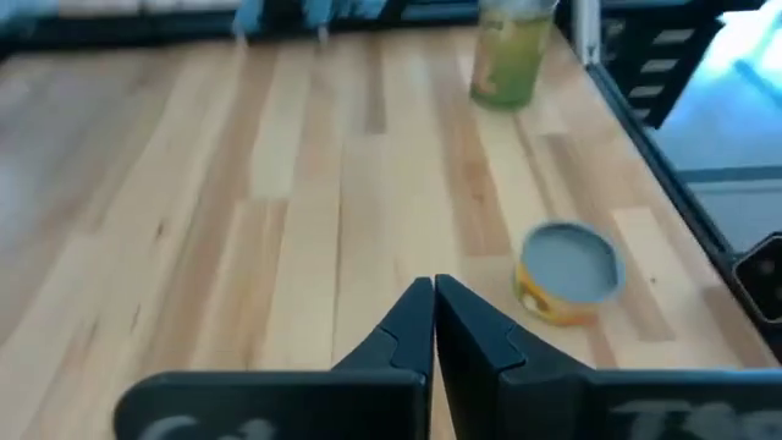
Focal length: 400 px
The vertical direction in the picture that takes the yellow spaghetti-sauce can at (568,276) to the green-labelled can at (515,28) is up.
the way the green-labelled can at (515,28) has to move sideways to be horizontally centred in the shot: left.
